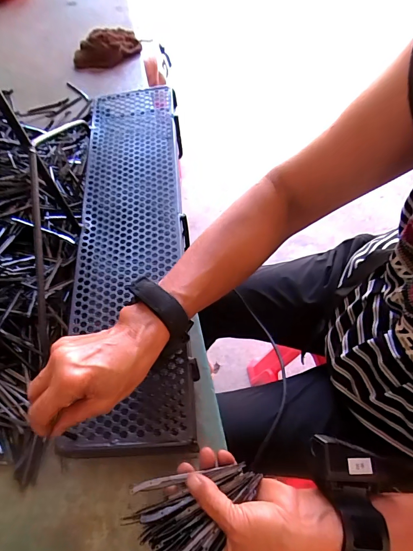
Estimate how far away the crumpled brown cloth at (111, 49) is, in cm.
74.8
